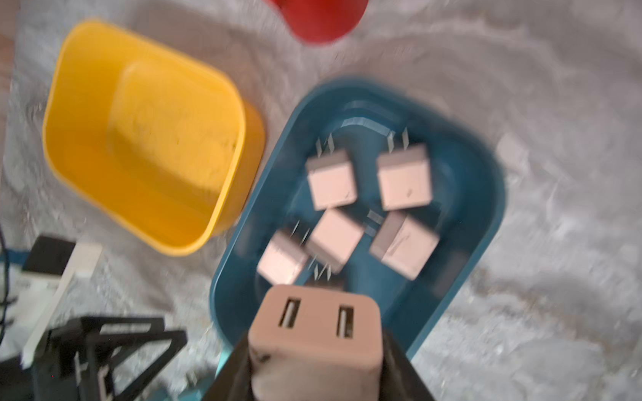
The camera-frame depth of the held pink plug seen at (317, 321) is 3.1 inches.
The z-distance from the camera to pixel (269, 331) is 3.0 inches.
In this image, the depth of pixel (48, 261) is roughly 8.1 inches.
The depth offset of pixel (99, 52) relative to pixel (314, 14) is 2.5 inches.
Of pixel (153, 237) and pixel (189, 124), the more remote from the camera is pixel (189, 124).
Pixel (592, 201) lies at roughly 8.0 inches from the camera.
